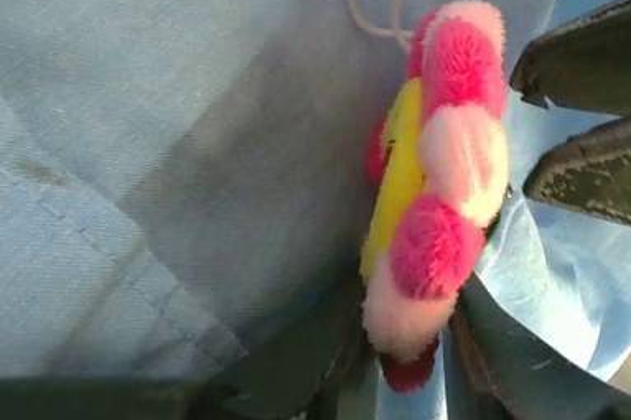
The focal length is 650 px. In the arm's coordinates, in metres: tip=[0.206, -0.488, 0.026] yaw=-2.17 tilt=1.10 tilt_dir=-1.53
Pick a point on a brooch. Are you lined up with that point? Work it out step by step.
Brooch: pixel (429, 195)
Going straight down, the gripper lands at: (401, 268)
Error right in the picture ≈ -0.035 m (measured in the arm's xy plane; from this camera angle, the point appears right of the landing spot)
Error up in the picture ≈ 0.033 m
Picture right, in the arm's axes = (cos(yaw), sin(yaw)) = (cos(-2.17), sin(-2.17)) = (-0.564, -0.826)
Picture up, in the arm's axes = (-sin(yaw), cos(yaw)) = (0.826, -0.564)
Move = error right * picture right + error up * picture up = -0.035 * (-0.564, -0.826) + 0.033 * (0.826, -0.564) = (0.047, 0.010) m
New position = tip + move = (0.206, -0.488) + (0.047, 0.010) = (0.253, -0.478) m
Length of the move = sqrt(0.047^2 + 0.010^2) = 0.048 m
Lined up (within 0.02 m)? 0.048 >= 0.02, so no
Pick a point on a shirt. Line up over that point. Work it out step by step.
Shirt: pixel (116, 38)
Going straight down, the gripper lands at: (401, 268)
Error right in the picture ≈ -0.066 m
Error up in the picture ≈ 0.057 m
Picture right, in the arm's axes = (cos(yaw), sin(yaw)) = (cos(-2.17), sin(-2.17)) = (-0.564, -0.826)
Picture up, in the arm's axes = (-sin(yaw), cos(yaw)) = (0.826, -0.564)
Move = error right * picture right + error up * picture up = -0.066 * (-0.564, -0.826) + 0.057 * (0.826, -0.564) = (0.084, 0.022) m
New position = tip + move = (0.206, -0.488) + (0.084, 0.022) = (0.290, -0.466) m
Length of the move = sqrt(0.084^2 + 0.022^2) = 0.087 m
Lined up to begin with (within 0.02 m)? 0.087 >= 0.02, so no
